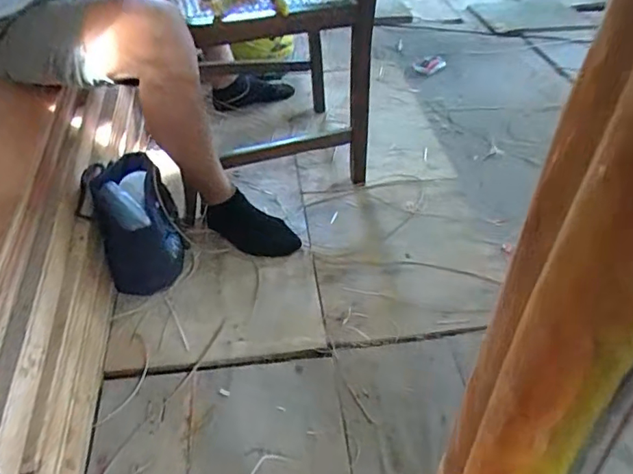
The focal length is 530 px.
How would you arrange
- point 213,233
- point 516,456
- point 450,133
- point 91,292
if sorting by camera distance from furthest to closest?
point 450,133
point 213,233
point 91,292
point 516,456

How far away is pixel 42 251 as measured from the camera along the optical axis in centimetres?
83.0

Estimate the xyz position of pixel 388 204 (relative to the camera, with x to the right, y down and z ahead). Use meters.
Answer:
(0.170, -0.077, 1.255)

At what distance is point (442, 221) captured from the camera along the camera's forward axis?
3.964ft

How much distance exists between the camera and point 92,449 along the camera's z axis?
816 millimetres

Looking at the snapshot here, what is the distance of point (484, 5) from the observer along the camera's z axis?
2364mm

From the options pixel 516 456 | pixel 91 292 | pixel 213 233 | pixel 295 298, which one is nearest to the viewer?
pixel 516 456

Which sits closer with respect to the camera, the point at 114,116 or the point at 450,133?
the point at 114,116

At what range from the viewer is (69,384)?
78.4 centimetres

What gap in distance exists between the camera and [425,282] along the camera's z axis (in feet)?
3.494

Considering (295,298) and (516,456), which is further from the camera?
(295,298)

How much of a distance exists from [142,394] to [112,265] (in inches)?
10.62

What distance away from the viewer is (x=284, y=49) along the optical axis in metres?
1.670

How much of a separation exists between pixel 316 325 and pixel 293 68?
2.836 ft

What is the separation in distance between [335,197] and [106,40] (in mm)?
613

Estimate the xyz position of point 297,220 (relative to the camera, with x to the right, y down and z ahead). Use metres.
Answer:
(-0.042, -0.036, 1.185)

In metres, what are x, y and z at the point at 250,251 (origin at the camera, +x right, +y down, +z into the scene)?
(-0.147, 0.033, 1.169)

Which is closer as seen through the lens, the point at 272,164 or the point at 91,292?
the point at 91,292

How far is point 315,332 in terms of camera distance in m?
0.958

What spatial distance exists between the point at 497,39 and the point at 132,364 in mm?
1699

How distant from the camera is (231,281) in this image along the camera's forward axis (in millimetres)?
1079

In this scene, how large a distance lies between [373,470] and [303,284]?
14.63 inches

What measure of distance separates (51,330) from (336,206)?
678 mm
